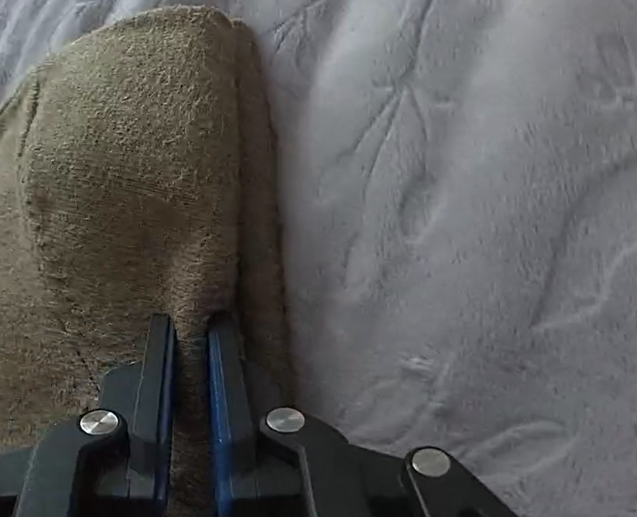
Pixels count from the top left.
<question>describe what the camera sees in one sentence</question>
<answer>A black gripper with blue-lined fingers is positioned around a fold of brown fuzzy fabric lying on a soft grey blanket-like surface.</answer>
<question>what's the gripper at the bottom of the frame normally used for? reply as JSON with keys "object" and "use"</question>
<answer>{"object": "gripper", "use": "grasping and holding objects"}</answer>
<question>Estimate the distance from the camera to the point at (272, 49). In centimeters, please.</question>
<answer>14.5 centimetres</answer>
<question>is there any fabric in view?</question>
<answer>Yes, there is.</answer>
